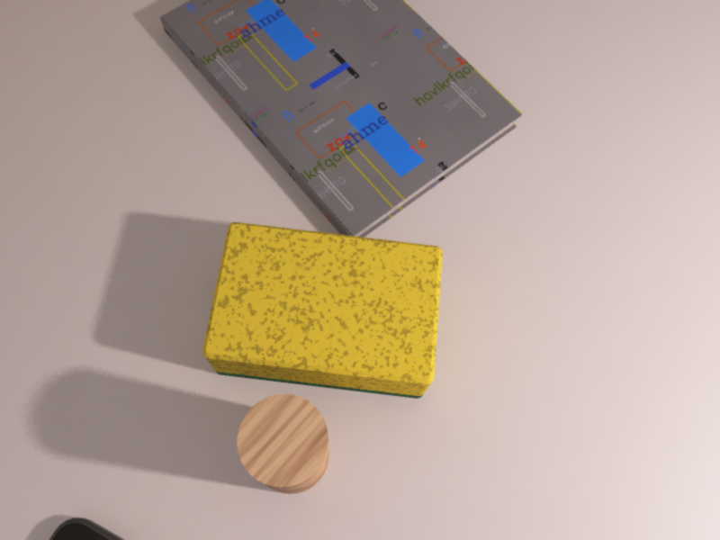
how far the cylinder located at (x=284, y=443) from the book located at (x=346, y=96)
Measure in centimeters. Return JSON.
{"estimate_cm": 21.2}
Could you estimate how far the sponge located at (x=326, y=310) is from the camera? Measure in centimeters. Return JSON.
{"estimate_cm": 30.3}
Order the book located at (x=346, y=96) and the cylinder located at (x=284, y=443) by distance to the camera: which is closest? Return JSON.
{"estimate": "cylinder"}
Which is the closer of the two, the point at (x=628, y=147) or the point at (x=238, y=362)? Return JSON.
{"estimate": "point at (x=238, y=362)"}
How far back from the lens is the point at (x=366, y=495)? Measure in centimeters. Return JSON.
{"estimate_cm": 31.0}
Is the point at (x=79, y=39) at a shallower depth than the point at (x=105, y=537)? Return JSON.
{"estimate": false}
